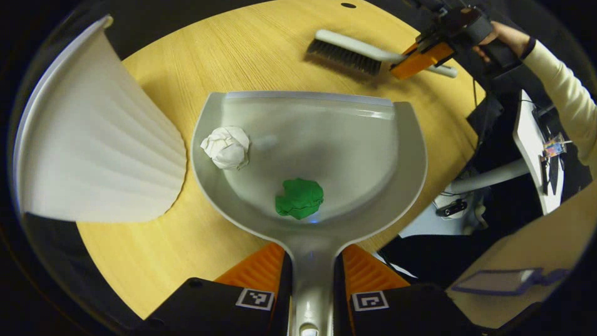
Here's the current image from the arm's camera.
### Would the green scrap make it through a 7 centimeters-wide passage?
yep

### I want to know how far the green scrap is from the camera. (Unit: cm) Use a full sentence.
Relative to the camera, the green scrap sits at a depth of 14.9 centimeters.

### Which of the grey dustpan and the crumpled white paper ball is at the front, depth-wise? Use a full sentence.
The nearer to the camera, of the grey dustpan and the crumpled white paper ball, is the crumpled white paper ball.

